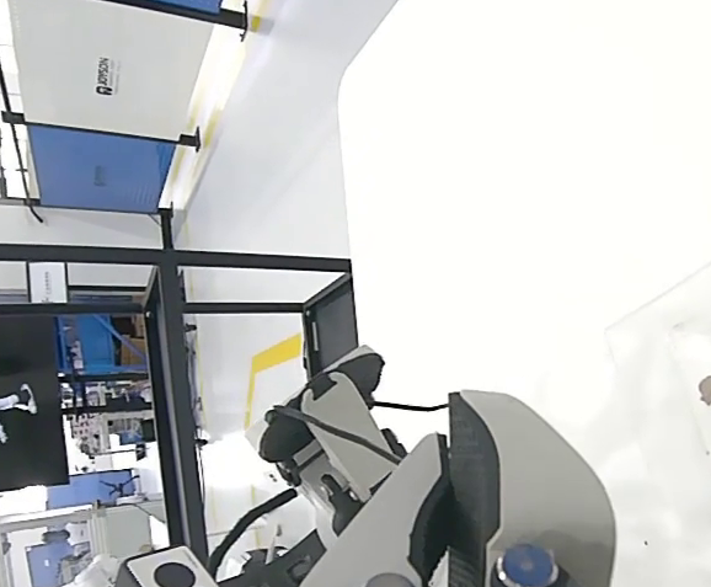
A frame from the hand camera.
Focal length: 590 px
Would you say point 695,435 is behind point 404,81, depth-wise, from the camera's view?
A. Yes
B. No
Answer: B.
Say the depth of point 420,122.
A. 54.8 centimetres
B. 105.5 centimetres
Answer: A.
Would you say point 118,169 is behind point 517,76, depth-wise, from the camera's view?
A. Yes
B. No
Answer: A.
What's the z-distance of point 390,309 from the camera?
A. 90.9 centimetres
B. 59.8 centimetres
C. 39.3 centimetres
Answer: B.
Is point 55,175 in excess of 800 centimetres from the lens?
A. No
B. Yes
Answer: A.
